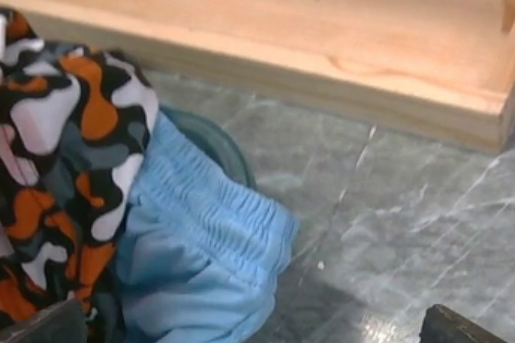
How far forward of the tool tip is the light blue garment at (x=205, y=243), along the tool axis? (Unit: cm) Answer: 13.0 cm
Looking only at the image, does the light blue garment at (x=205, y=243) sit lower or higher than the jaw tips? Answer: Higher
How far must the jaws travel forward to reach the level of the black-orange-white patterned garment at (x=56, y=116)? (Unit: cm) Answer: 19.1 cm
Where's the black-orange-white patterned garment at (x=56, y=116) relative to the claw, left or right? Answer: Left
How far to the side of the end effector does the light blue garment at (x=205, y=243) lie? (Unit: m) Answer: Left by 0.031 m
